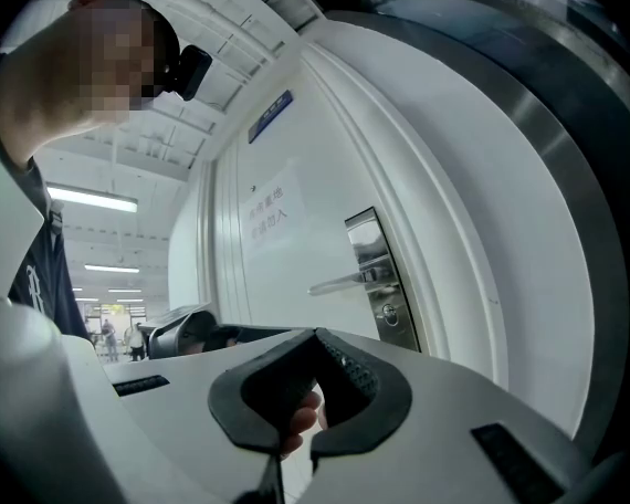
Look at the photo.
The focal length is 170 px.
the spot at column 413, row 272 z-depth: 24 cm
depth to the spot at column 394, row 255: 28 cm
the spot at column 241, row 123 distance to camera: 75 cm
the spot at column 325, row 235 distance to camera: 37 cm
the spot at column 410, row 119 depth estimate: 23 cm
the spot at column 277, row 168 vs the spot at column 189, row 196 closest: The spot at column 277, row 168
